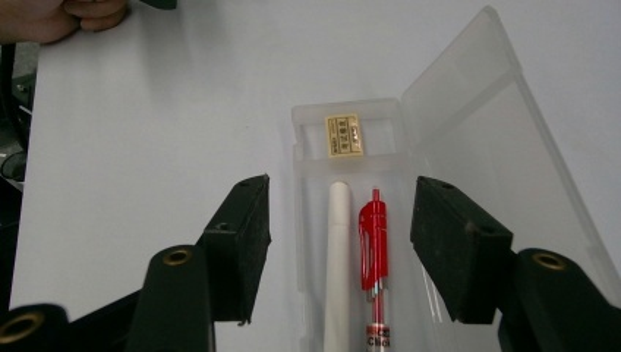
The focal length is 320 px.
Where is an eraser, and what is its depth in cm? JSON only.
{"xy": [344, 135], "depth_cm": 20.8}
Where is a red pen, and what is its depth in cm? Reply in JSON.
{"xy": [374, 250], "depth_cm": 17.6}
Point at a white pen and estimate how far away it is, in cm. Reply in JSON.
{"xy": [337, 250], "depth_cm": 18.2}
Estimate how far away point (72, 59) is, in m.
0.28
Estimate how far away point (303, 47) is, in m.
0.27
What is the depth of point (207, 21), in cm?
28.7
